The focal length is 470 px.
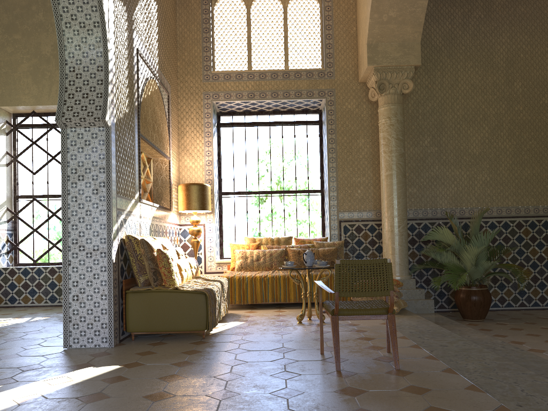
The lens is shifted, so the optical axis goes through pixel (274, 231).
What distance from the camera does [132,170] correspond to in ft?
25.6

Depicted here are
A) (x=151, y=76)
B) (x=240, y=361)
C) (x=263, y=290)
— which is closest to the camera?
(x=240, y=361)

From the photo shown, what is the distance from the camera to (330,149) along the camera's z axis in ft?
38.4

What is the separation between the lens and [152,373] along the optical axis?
5227 mm

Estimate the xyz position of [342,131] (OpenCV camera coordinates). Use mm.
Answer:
(1700, -2474, 11716)

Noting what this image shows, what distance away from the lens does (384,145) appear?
10.9m

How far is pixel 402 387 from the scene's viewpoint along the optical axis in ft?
14.8

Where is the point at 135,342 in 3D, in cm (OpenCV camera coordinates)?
(-205, 162, 698)

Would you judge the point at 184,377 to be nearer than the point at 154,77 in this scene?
Yes

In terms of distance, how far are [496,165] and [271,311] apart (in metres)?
6.70

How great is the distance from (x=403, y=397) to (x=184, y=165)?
8781 mm

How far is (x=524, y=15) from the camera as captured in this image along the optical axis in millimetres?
11793

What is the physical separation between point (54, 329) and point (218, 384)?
476 centimetres

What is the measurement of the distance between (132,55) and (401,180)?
6.25 m

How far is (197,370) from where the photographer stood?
5295 millimetres

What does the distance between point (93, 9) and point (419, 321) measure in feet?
23.1

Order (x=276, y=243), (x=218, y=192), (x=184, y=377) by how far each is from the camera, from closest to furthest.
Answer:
1. (x=184, y=377)
2. (x=276, y=243)
3. (x=218, y=192)

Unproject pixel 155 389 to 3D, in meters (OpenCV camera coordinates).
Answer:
(-1.16, 1.54, 4.64)

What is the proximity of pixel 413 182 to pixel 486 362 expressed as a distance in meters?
6.95

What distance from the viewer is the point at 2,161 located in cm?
1188

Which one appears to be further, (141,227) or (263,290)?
(263,290)

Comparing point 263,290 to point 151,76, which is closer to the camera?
point 151,76

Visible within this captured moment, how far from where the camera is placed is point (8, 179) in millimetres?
12152
